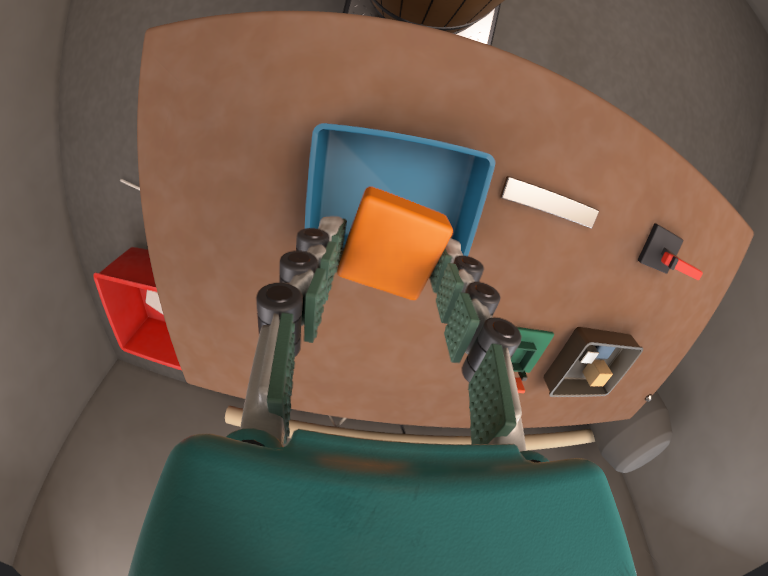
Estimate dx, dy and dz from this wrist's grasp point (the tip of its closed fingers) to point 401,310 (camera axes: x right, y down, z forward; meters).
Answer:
(0.024, 0.047, 0.306)

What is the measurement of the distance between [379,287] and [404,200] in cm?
4.5

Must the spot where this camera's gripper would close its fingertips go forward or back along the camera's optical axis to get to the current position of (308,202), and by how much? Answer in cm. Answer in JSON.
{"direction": "forward", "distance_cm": 15.6}

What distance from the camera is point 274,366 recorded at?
0.069 m

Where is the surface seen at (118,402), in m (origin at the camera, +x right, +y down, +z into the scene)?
(-1.903, 0.821, 1.487)

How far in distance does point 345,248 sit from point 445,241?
0.047 meters

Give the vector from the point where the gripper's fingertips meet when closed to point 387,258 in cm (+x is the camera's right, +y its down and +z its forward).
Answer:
(-0.1, -0.1, -0.4)

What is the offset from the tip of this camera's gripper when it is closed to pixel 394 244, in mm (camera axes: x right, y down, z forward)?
(3, -7, -8)

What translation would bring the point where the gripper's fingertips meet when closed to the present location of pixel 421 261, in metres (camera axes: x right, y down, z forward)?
(0.016, 0.000, -0.003)

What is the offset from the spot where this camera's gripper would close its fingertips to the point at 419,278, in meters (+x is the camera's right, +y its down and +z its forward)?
(0.015, 0.008, 0.002)

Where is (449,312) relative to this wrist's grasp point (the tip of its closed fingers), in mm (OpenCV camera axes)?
(26, 24, -19)

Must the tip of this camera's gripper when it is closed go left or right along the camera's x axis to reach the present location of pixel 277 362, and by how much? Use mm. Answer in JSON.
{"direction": "left", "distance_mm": 29}

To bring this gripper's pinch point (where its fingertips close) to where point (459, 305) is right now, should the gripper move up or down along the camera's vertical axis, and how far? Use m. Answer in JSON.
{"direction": "down", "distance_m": 0.020}

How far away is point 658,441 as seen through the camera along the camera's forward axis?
1085mm

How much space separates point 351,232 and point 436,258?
0.139 ft

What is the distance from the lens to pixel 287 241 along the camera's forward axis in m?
0.394

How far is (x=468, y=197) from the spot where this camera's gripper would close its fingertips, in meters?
0.235

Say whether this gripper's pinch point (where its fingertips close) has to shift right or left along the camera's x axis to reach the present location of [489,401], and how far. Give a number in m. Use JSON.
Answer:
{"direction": "right", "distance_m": 0.028}

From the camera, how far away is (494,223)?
37.8 centimetres

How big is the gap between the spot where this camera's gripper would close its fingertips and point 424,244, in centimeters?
2.0
